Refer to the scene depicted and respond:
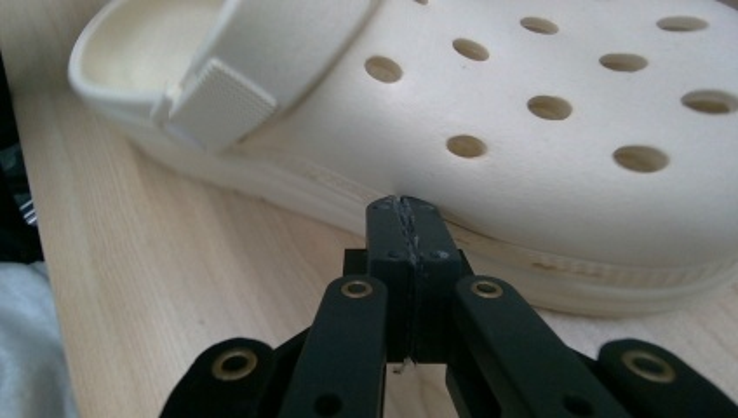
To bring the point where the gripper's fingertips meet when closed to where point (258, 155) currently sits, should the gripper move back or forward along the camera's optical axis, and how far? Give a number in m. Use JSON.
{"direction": "forward", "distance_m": 0.030}

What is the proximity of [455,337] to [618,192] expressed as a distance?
0.170 feet

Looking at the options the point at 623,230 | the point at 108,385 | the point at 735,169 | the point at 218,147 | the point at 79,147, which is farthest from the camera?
the point at 79,147

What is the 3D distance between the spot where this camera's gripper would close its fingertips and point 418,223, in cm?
2.1

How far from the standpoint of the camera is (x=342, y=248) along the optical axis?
157 millimetres

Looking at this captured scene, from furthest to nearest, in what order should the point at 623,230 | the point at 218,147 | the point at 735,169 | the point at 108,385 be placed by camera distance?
the point at 108,385 > the point at 218,147 > the point at 623,230 > the point at 735,169

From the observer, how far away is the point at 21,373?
0.17 metres

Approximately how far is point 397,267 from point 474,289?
0.02m

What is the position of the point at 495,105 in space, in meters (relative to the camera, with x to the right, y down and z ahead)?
(0.037, -0.030, 0.109)

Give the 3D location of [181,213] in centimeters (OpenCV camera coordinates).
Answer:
(-9.1, 0.2, 18.4)

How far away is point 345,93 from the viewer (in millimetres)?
106

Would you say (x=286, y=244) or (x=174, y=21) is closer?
(x=286, y=244)

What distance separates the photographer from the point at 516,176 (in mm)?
94

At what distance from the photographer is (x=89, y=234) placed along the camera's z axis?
0.19m

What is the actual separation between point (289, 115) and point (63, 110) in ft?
0.65

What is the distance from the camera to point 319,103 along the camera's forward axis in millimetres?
120

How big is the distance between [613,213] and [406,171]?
0.05 meters

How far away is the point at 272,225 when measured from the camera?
17.0 cm

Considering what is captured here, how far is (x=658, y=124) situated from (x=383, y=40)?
0.257ft

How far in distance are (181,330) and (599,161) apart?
16.5 cm

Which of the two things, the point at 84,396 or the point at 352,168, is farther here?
the point at 84,396

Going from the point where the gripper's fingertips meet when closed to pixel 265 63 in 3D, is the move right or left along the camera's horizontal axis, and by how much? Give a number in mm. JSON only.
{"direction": "left", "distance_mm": 37}

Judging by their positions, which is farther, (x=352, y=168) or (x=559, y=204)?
(x=352, y=168)

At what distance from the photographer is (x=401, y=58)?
0.11m

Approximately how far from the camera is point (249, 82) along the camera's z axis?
0.10 metres

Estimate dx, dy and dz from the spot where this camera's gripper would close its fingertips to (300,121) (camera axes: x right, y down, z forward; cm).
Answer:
(-3.3, -3.7, 2.0)

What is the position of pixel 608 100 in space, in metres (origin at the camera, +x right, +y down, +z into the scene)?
(0.068, -0.031, 0.107)
